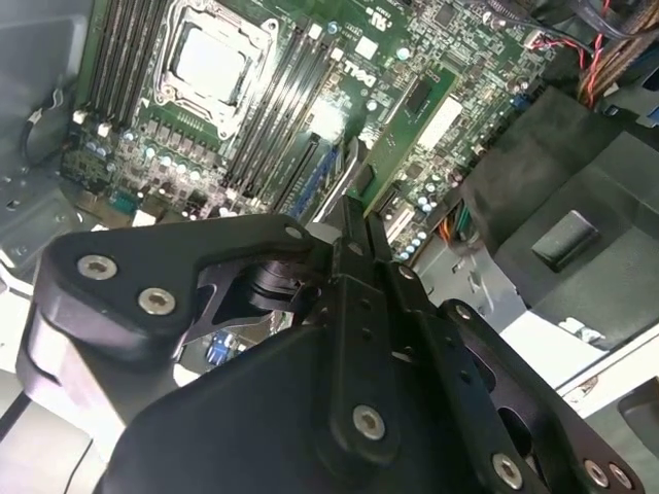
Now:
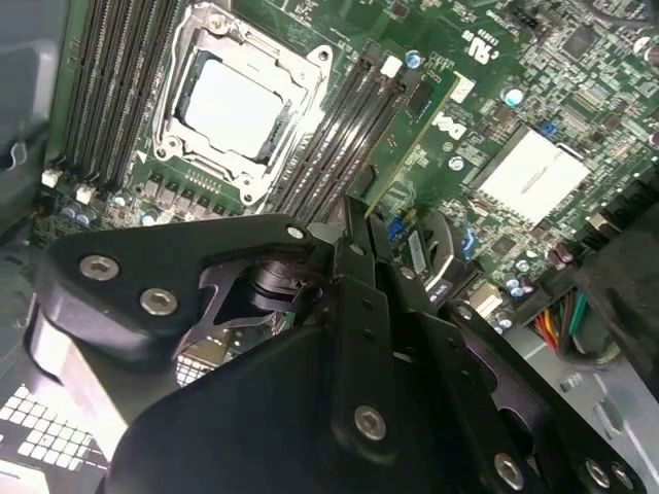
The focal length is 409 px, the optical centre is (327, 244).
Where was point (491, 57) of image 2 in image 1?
[387, 26]
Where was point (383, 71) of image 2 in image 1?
[310, 34]
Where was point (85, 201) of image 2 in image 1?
[105, 134]
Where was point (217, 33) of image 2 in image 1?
[198, 9]
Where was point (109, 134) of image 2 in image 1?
[122, 85]
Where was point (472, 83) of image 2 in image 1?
[376, 45]
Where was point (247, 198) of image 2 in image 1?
[223, 134]
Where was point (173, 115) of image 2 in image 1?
[168, 70]
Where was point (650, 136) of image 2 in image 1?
[505, 83]
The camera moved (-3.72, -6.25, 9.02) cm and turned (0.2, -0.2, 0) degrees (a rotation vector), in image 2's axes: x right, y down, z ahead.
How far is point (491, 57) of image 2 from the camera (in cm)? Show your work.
Match in image 1: (387, 26)
Lens distortion: small
Without the rotation = (387, 26) rotated by (-0.2, 0.2, 0) degrees = (388, 28)
Shift in x = 388 - 491 = -103 px
Pixels from centre = 388 - 327 = 61 px
Depth = (focal length * move right - pixels from centre * move ahead) / shift = (409 * (-3.72) - 61 * 9.02) / (-103) = (-1521.48 - 550.22) / (-103) = -2071.7 / (-103) = 20.1 cm
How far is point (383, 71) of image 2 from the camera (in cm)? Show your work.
Match in image 1: (310, 34)
Lens distortion: small
Without the rotation = (310, 34) rotated by (-0.2, 0.2, 0) degrees = (311, 36)
Shift in x = 311 - 383 = -72 px
Pixels from centre = 311 - 327 = -16 px
Depth = (focal length * move right - pixels from centre * move ahead) / shift = (409 * (-3.72) - (-16) * 9.02) / (-72) = (-1521.48 - (-144.32)) / (-72) = -1377.16 / (-72) = 19.1 cm
